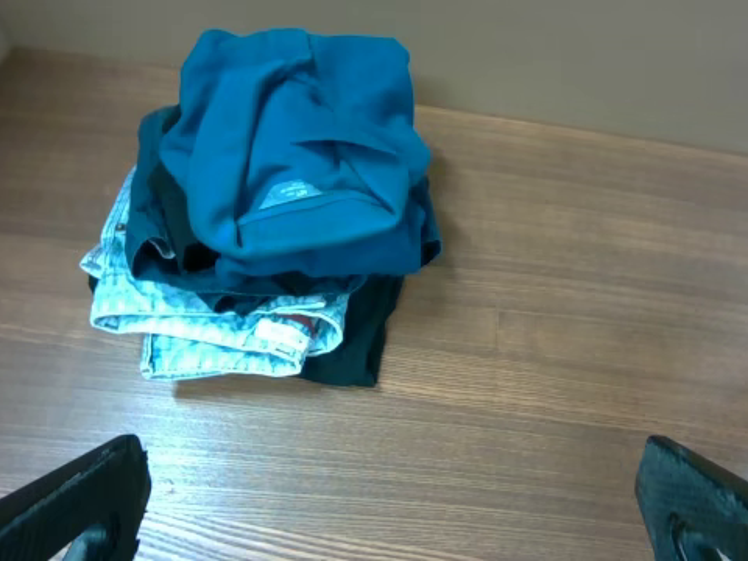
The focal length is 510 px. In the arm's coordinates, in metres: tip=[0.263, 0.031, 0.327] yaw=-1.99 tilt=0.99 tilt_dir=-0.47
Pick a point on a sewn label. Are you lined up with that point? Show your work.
Sewn label: at (273, 332)
Going straight down, the gripper lands at: (360, 551)
Gap right in the image ≈ -0.078 m
Gap up in the image ≈ 0.156 m
Image right, in the arm's axes = (cos(yaw), sin(yaw)) = (cos(-1.99), sin(-1.99)) = (-0.407, -0.913)
Image up, in the arm's axes = (-sin(yaw), cos(yaw)) = (0.913, -0.407)
Move = gap right × image right + gap up × image up = -0.078 × (-0.407, -0.913) + 0.156 × (0.913, -0.407) = (0.174, 0.008) m
New position = tip + move = (0.263, 0.031) + (0.174, 0.008) = (0.437, 0.039) m
Length of the move = √(0.174² + 0.008²) = 0.174 m
Lined up (within 0.02 m)? 0.174 ≥ 0.02, so no
